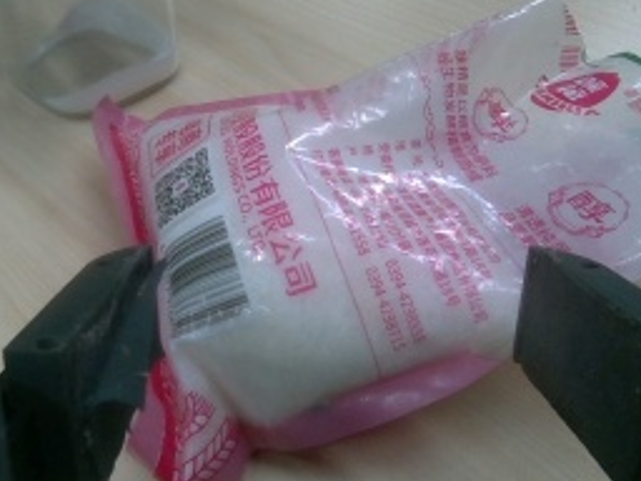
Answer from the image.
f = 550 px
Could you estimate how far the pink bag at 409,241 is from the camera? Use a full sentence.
Relative to the camera, the pink bag at 409,241 sits at a depth of 0.141 m.

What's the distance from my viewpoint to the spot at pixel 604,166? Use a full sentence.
Seen from the camera, the spot at pixel 604,166 lies at a depth of 0.163 m.

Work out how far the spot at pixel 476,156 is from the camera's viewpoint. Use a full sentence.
The camera sees the spot at pixel 476,156 at a depth of 0.168 m.

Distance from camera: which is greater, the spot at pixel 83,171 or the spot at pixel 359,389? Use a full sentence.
In terms of distance to the camera, between the spot at pixel 83,171 and the spot at pixel 359,389 the larger belongs to the spot at pixel 83,171.

